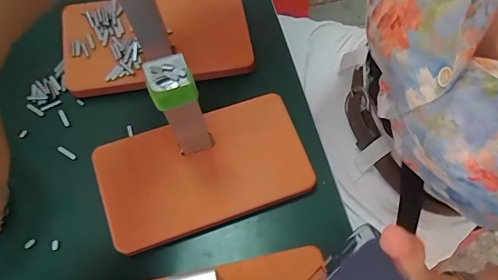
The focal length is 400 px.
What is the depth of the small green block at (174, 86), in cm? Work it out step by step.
Edge pixels: (161, 57), (178, 107)
True size ≈ 3.2 cm
Size in the image = √((178 - 161)² + (107 - 57)²) = 53 px
Distance from the camera = focal length × true size / size in the image = 400 × 3.2 / 53 = 24.2 cm
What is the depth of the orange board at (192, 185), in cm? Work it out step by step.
Edge pixels: (103, 207), (301, 141)
True size ≈ 18.0 cm
Size in the image = √((301 - 103)² + (207 - 141)²) = 209 px
Distance from the camera = focal length × true size / size in the image = 400 × 18.0 / 209 = 34.4 cm
